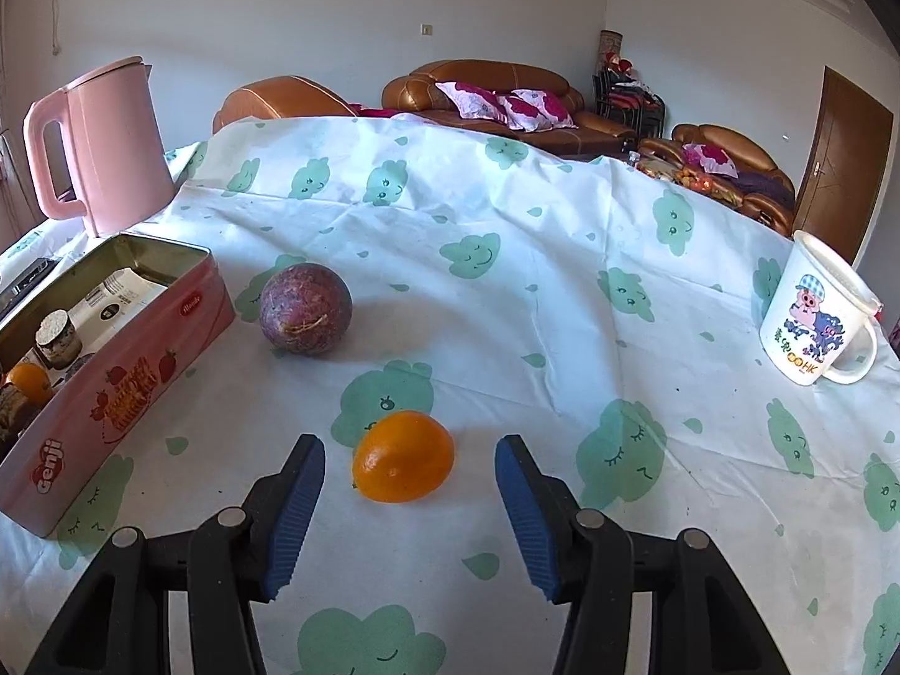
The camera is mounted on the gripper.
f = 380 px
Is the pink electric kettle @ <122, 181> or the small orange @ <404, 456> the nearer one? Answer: The small orange, by the look of it.
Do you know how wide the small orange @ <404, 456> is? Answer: About 0.040 m across.
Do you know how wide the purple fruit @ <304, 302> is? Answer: 0.048 m, roughly.
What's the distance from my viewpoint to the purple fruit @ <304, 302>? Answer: It's 0.179 m away.
